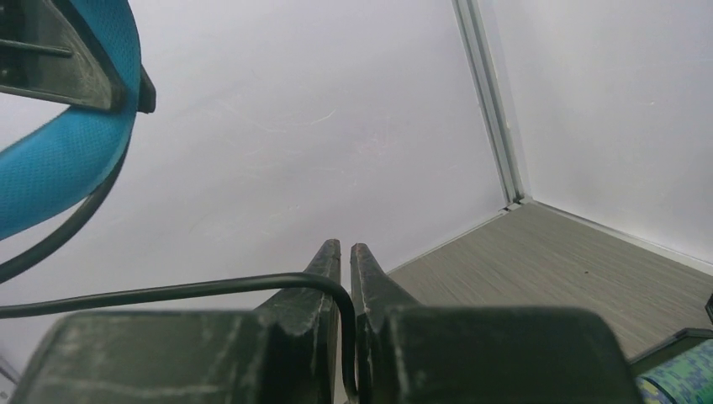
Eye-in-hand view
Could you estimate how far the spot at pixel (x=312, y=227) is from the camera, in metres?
approximately 0.710 metres
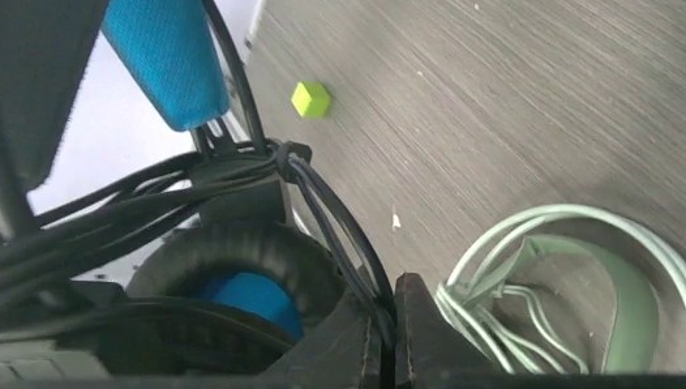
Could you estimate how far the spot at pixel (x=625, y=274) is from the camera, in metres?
approximately 0.318 metres
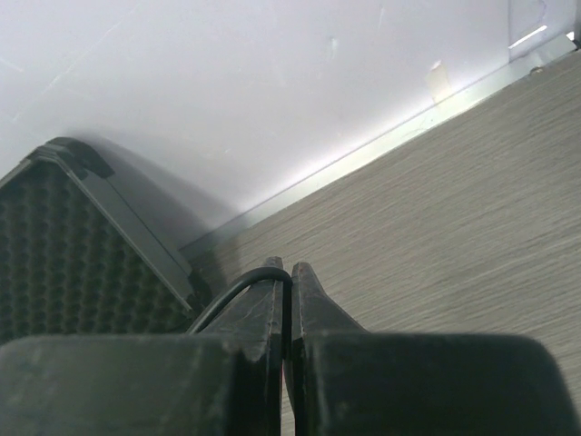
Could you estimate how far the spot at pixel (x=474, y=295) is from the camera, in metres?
approximately 0.308 metres
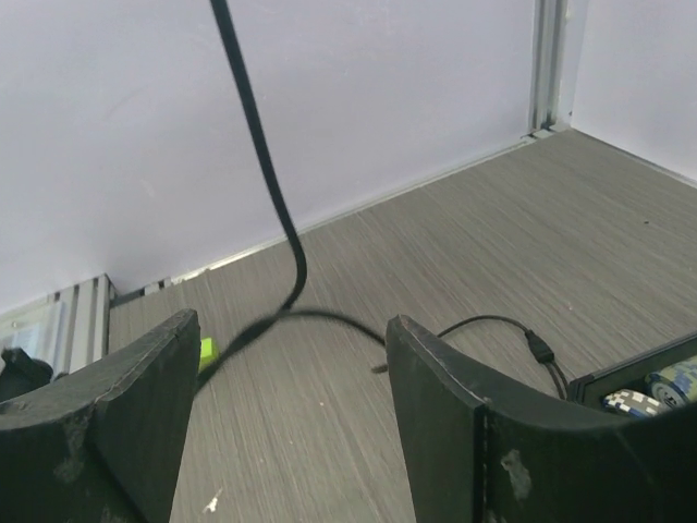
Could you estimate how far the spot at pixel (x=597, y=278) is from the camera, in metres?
approximately 0.501 metres
